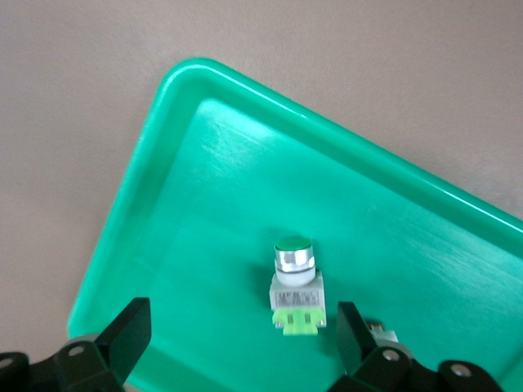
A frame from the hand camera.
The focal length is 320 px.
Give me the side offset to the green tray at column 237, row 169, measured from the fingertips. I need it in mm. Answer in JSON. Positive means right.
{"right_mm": -9}
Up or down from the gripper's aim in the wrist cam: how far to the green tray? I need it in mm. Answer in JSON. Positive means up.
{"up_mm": 78}
